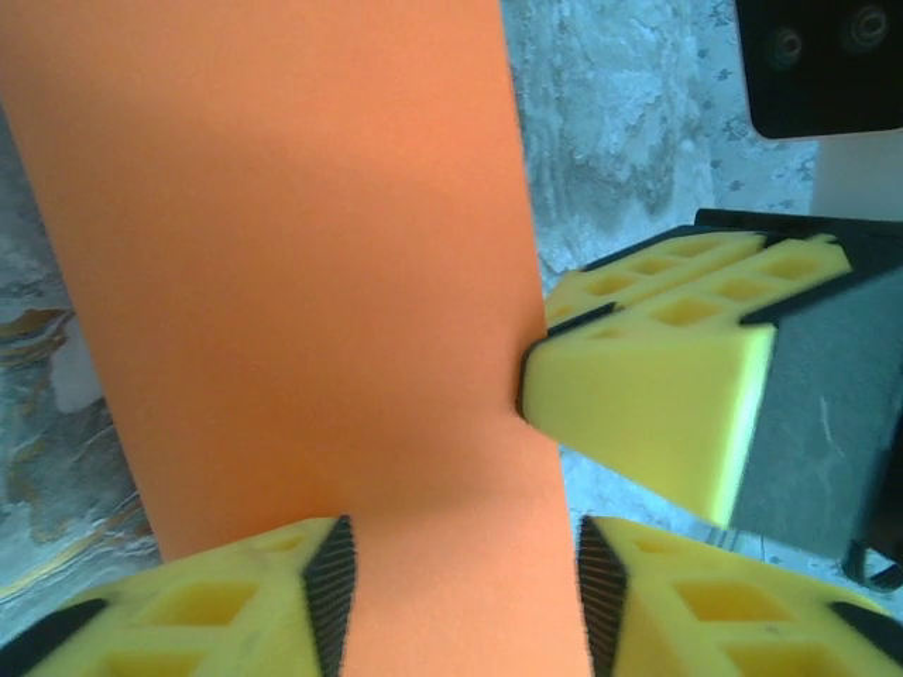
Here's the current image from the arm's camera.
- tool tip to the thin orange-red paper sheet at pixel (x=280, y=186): 6.5 centimetres.
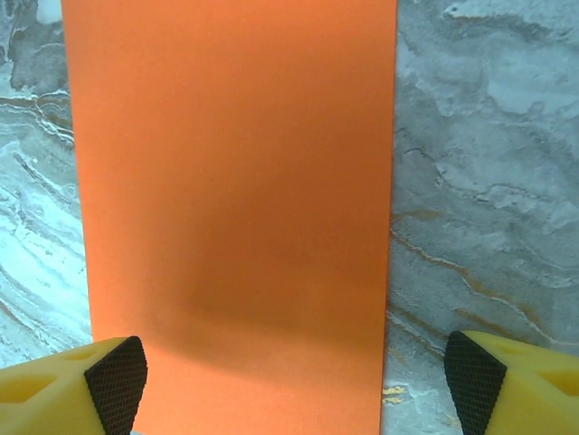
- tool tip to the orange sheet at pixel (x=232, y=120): 6.5 centimetres.
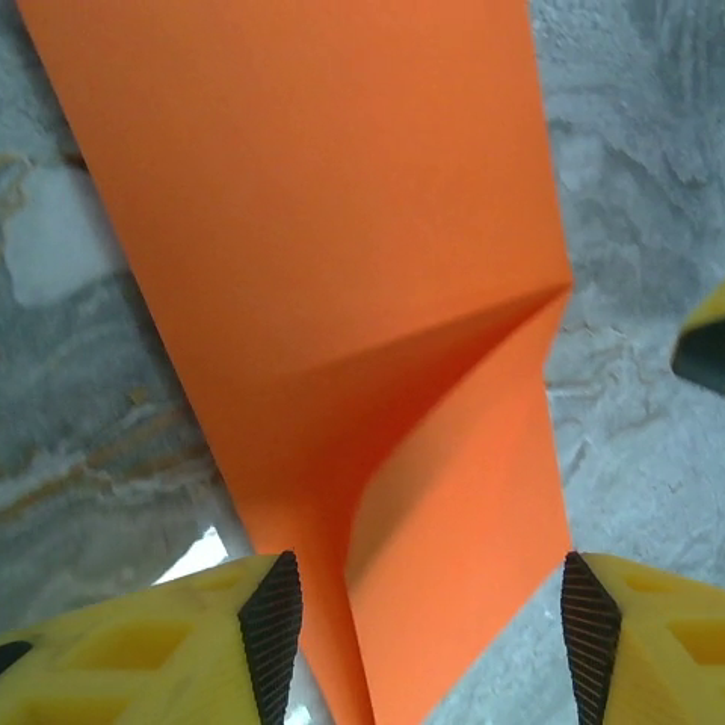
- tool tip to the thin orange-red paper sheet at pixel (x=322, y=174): 7.4 centimetres.
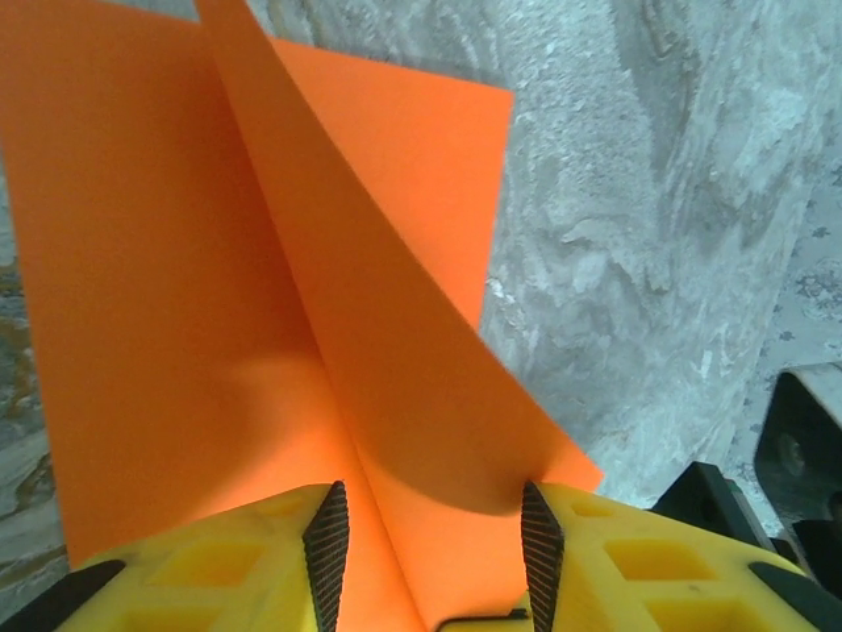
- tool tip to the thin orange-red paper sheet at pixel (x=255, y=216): 6.0 centimetres.
